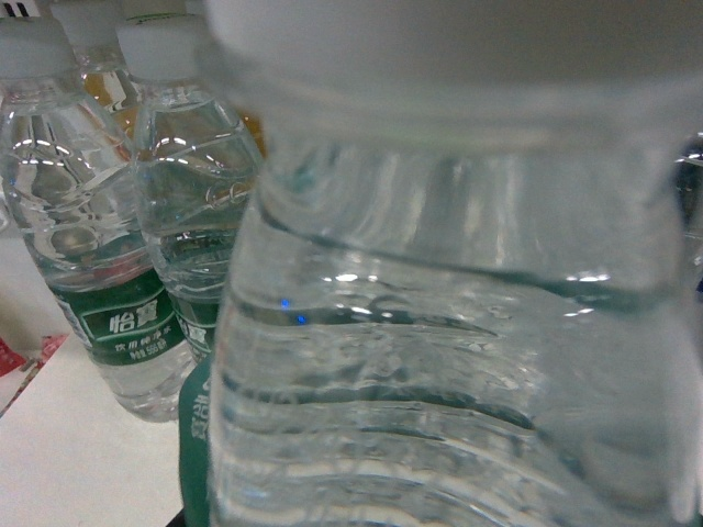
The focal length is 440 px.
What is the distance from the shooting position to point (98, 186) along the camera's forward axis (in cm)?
19.1

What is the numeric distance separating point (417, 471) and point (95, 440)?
266 mm

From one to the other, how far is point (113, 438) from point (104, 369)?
0.200 feet

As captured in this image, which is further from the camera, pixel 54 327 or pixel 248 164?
pixel 54 327

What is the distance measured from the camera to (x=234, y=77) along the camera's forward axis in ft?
0.652

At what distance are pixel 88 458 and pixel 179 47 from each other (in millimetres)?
249

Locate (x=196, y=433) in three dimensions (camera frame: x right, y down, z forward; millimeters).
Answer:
(-35, 34, 93)

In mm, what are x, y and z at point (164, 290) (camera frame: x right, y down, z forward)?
(-105, 9, 234)

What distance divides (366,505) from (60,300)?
0.201 metres

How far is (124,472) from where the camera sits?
26.0cm

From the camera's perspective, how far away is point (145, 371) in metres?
0.253

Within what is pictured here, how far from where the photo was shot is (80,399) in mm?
304

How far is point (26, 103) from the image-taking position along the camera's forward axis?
174mm

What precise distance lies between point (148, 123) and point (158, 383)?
0.163 meters

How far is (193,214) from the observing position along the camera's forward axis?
0.185 meters

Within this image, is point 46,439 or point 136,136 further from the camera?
point 46,439

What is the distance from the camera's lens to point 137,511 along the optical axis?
242 millimetres

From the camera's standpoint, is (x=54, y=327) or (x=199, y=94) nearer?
(x=199, y=94)

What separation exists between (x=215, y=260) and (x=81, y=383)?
202 millimetres

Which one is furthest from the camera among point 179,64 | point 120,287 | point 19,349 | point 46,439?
point 19,349

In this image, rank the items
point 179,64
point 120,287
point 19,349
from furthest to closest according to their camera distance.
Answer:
point 19,349
point 120,287
point 179,64

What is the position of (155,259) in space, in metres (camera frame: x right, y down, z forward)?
(-0.094, -0.006, 0.200)

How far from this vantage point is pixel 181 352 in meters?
0.259
